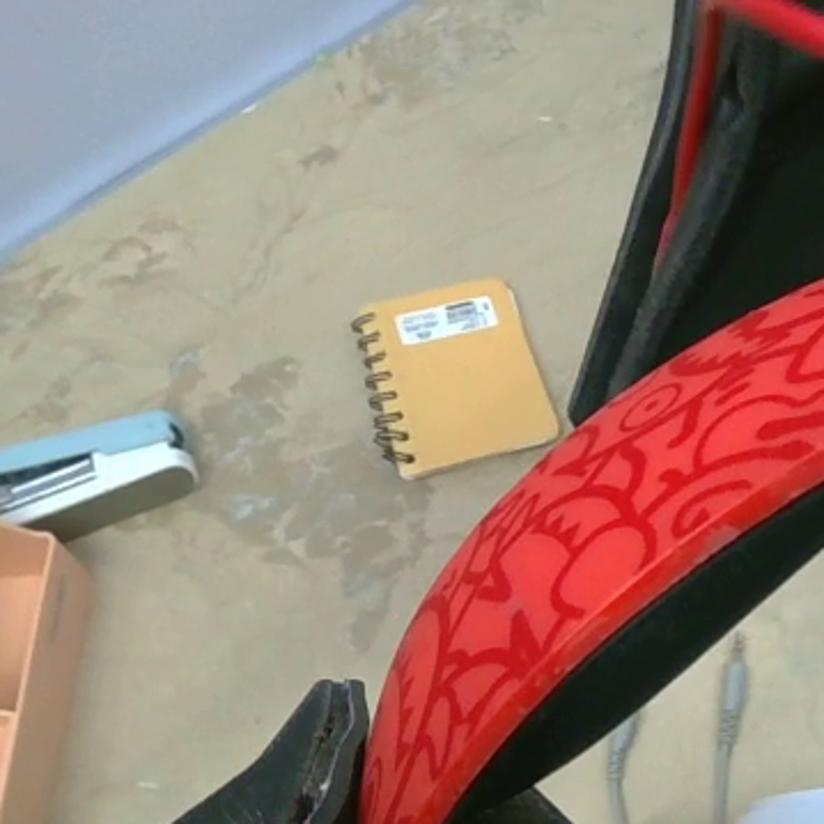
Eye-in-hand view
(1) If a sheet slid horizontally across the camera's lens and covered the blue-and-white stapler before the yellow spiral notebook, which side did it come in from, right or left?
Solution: left
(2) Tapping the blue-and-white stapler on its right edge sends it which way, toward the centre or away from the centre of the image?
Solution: away from the centre
